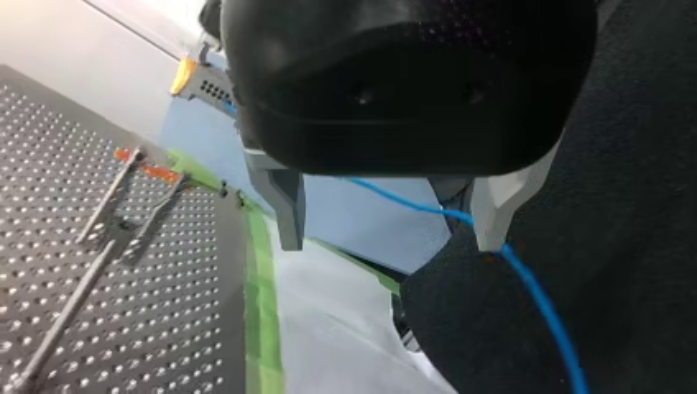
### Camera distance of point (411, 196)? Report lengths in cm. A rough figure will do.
Close to 117 cm.

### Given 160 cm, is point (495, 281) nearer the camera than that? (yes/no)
Yes

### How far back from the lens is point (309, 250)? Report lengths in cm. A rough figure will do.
Close to 77 cm.

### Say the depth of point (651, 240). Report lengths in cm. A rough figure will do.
It's about 64 cm away.

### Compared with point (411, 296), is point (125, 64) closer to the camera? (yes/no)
No

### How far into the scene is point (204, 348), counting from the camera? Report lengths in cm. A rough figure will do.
Maybe 42 cm.

